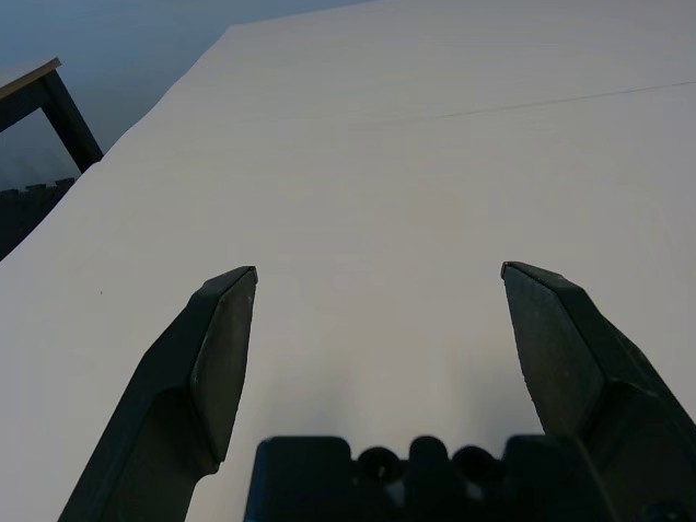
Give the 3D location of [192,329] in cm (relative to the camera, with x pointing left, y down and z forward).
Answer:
(3.2, 1.4, 8.9)

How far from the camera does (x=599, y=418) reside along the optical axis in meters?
0.078

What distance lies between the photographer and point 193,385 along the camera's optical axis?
78 millimetres

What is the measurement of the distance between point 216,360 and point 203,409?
1.2 cm

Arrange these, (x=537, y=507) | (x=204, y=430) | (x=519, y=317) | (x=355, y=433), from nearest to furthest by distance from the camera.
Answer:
(x=537, y=507)
(x=204, y=430)
(x=519, y=317)
(x=355, y=433)

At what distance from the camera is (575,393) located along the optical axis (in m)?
0.084

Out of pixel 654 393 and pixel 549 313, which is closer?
pixel 654 393

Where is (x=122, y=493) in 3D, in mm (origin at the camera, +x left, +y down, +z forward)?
(33, 34, 62)

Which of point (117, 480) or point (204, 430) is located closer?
point (117, 480)

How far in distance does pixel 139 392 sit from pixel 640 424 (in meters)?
0.085

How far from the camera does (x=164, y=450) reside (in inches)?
2.95

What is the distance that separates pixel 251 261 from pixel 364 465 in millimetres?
197

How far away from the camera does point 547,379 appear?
9.6 cm

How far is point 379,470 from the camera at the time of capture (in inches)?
2.39

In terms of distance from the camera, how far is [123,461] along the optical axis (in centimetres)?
6.4

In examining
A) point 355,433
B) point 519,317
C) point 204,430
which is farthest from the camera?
point 355,433

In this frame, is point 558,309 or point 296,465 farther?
point 558,309

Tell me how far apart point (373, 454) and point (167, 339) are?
4.9 cm

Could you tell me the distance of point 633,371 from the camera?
0.244ft

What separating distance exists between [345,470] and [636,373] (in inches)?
2.09

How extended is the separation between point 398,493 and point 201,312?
5.8 centimetres

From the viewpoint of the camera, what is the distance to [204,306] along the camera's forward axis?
0.312 feet

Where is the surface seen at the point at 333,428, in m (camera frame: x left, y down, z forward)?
(0.005, 0.061, 0.158)
